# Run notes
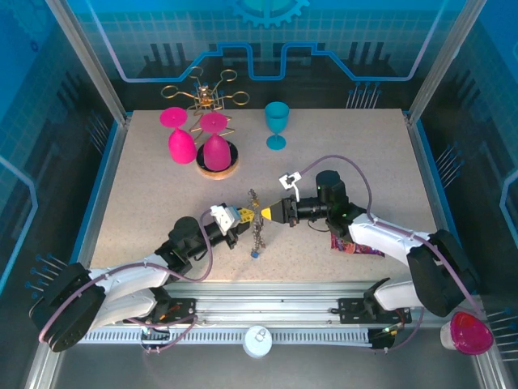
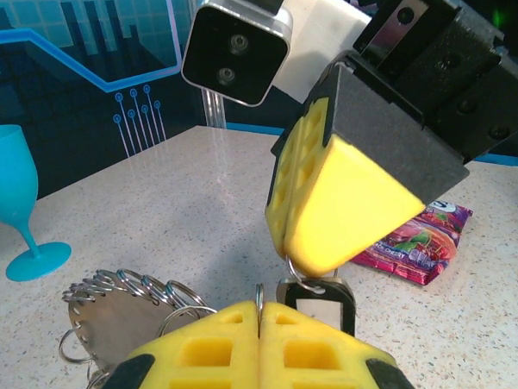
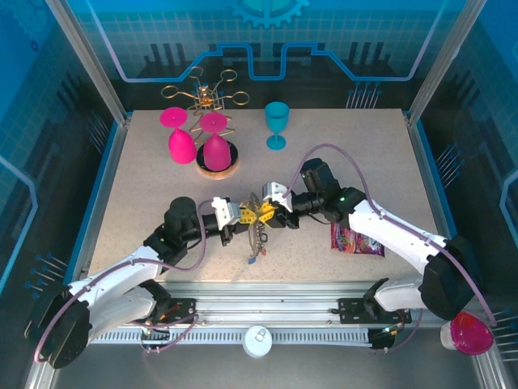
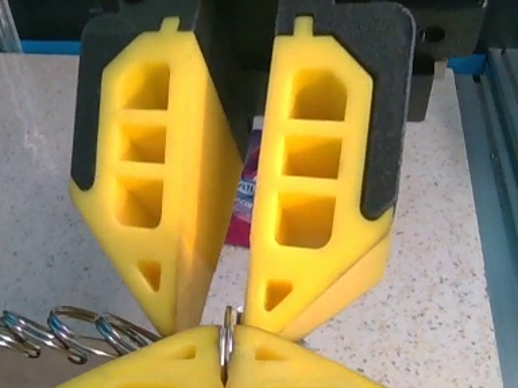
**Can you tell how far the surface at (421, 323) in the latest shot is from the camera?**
35.3 centimeters

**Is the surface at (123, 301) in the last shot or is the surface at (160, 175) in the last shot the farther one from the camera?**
the surface at (123, 301) in the last shot

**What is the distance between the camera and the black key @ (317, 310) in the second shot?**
10.0 centimeters

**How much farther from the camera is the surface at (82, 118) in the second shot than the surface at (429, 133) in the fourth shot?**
9.2 centimeters

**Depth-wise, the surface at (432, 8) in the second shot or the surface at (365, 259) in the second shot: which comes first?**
the surface at (432, 8) in the second shot

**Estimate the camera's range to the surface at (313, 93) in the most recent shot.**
10.5 centimeters

